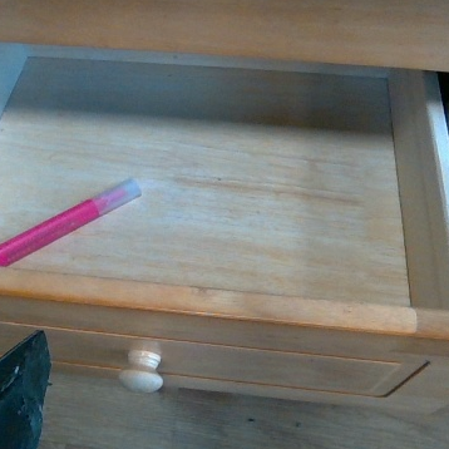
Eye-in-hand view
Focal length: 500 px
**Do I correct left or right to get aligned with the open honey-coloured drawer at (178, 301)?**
Left

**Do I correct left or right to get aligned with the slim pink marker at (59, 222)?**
Left

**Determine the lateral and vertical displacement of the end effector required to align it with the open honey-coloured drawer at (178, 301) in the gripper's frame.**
Left: 0.019 metres / down: 0.064 metres

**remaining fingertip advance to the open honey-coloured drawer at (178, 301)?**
~0.095 metres

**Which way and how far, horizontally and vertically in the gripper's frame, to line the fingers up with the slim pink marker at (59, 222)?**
Left: 0.111 metres / down: 0.101 metres

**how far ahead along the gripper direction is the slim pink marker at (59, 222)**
~0.233 metres

